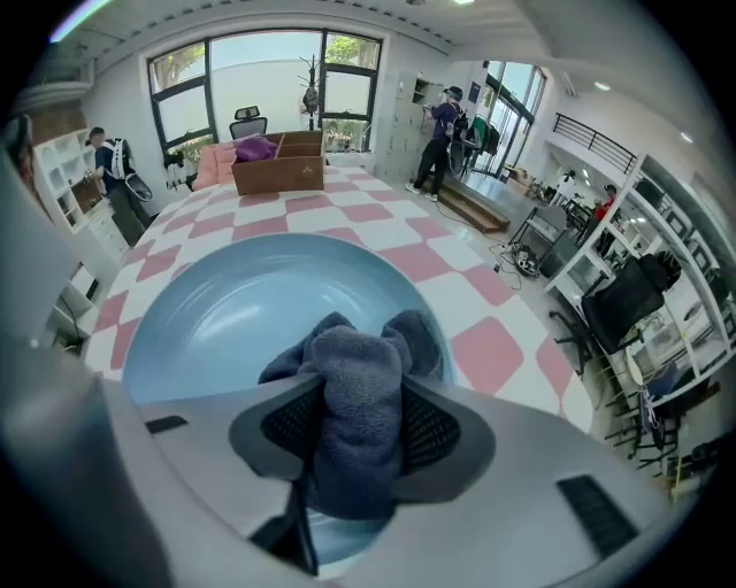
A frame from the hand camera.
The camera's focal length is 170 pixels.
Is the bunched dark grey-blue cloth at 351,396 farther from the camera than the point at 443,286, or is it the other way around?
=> the point at 443,286
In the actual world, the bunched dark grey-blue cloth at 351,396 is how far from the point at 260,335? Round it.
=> 10 centimeters
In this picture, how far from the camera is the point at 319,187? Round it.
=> 33 centimeters
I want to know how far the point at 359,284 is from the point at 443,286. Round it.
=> 10 centimeters
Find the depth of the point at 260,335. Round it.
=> 13 centimeters
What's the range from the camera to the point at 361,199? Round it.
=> 32 centimeters
